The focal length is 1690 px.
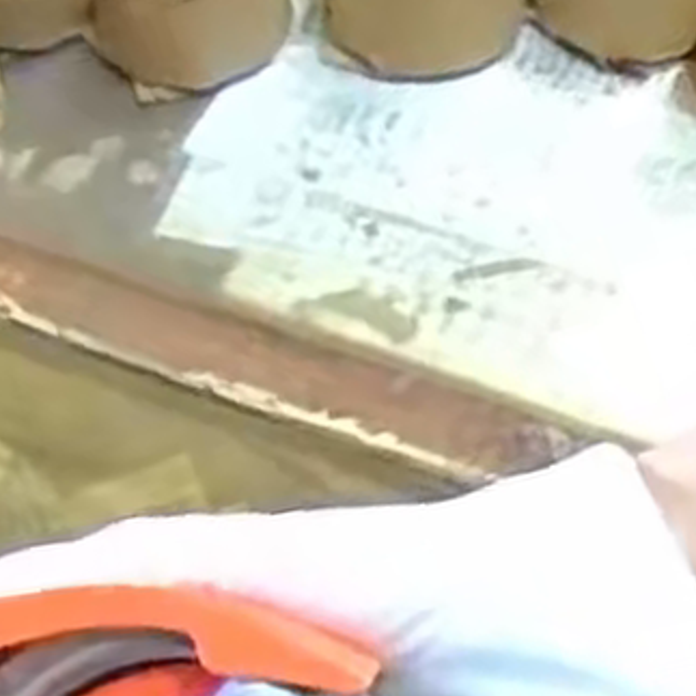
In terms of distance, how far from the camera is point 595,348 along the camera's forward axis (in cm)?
57.2

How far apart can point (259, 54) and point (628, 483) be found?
355 millimetres

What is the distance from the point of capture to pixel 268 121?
0.644 metres

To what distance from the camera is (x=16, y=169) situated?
0.632m

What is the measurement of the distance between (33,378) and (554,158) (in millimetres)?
209

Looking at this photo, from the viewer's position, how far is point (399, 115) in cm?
64.6

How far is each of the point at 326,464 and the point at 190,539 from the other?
0.198 meters

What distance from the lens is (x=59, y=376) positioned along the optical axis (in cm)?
57.0

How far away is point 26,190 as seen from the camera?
2.050 ft

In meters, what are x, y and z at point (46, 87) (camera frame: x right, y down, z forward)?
(-0.117, -0.101, 0.652)

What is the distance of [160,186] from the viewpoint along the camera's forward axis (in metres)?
0.624

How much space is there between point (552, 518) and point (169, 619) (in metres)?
0.081

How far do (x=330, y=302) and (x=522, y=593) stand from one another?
26.1 centimetres

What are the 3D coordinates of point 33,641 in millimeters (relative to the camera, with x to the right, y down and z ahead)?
(-58, 54, 309)

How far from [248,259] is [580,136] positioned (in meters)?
0.138

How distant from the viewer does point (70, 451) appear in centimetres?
54.5

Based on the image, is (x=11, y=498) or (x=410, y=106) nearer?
(x=11, y=498)

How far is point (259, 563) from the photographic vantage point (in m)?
0.336

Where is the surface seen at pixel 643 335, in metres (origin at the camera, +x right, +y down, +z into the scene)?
(0.100, -0.004, 0.576)
